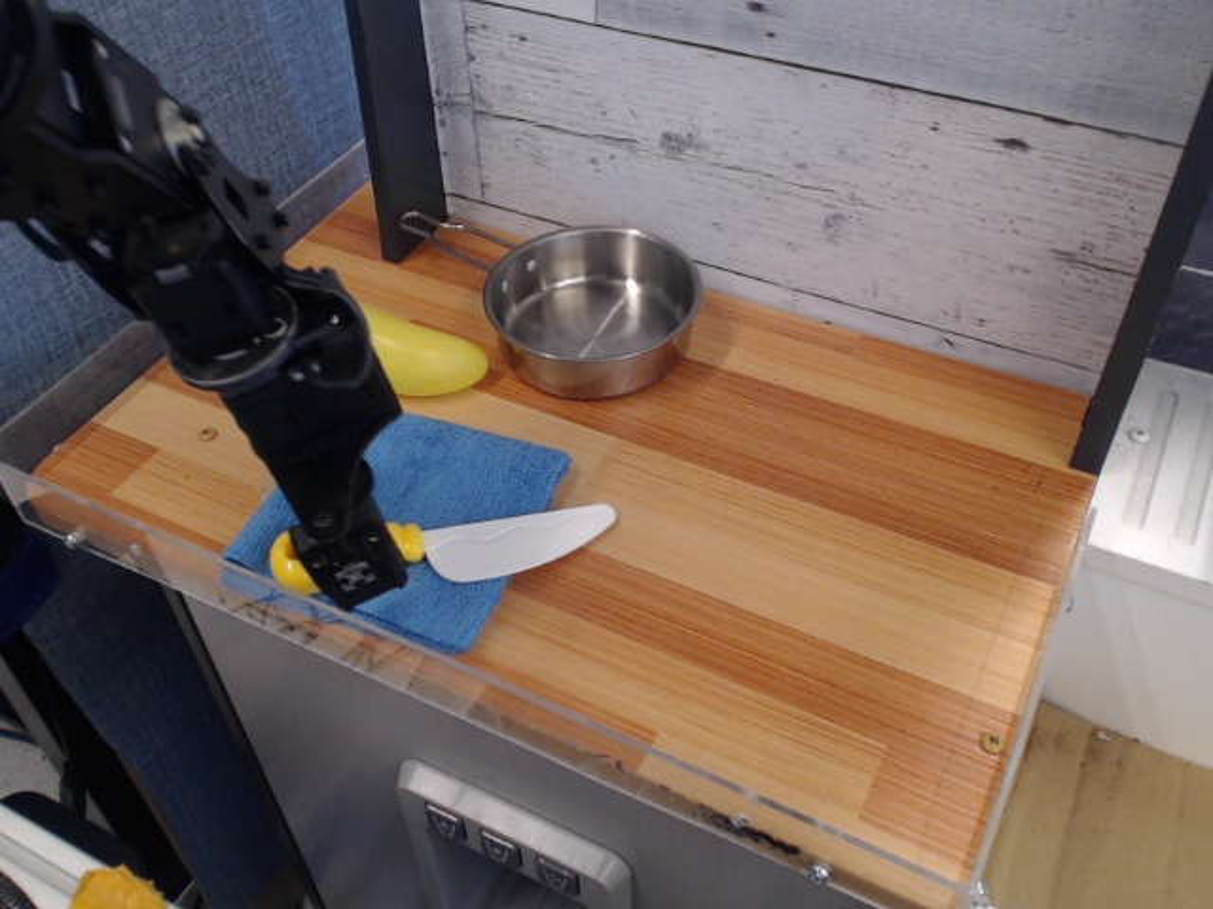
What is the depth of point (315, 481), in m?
0.36
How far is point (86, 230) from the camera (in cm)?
29.1
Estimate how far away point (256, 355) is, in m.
0.34
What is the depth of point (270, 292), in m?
0.35
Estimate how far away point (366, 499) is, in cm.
37.9
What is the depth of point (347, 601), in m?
0.40
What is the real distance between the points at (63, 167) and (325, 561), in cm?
16.0
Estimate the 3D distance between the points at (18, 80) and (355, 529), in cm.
18.3
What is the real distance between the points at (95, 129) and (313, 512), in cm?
13.6
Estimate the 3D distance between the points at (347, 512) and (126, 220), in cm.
11.9
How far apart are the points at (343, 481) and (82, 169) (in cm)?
13.4
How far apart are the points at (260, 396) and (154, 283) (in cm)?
5.0
